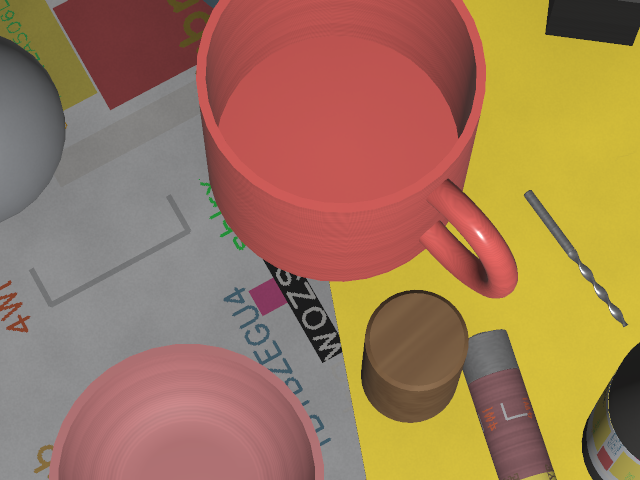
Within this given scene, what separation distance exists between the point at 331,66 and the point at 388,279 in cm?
7.8

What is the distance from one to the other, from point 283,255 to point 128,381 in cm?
6.7

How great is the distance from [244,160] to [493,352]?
0.11m

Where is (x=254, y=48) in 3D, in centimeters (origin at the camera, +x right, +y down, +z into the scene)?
(-2.2, -6.6, 82.4)

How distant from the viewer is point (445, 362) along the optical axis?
0.76 meters

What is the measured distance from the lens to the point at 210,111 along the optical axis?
749 millimetres

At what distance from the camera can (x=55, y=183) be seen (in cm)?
83.6

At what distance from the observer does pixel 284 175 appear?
2.726 feet

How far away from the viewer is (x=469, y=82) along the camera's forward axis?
0.78 meters

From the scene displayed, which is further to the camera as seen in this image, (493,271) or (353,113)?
(353,113)

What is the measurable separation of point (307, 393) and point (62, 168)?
117 millimetres

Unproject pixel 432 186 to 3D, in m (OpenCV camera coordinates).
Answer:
(0.035, -0.017, 0.749)

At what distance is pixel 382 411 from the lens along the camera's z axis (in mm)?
808

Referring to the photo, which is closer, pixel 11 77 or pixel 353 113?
pixel 11 77

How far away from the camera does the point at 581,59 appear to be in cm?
84.7

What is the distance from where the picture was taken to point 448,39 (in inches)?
31.08
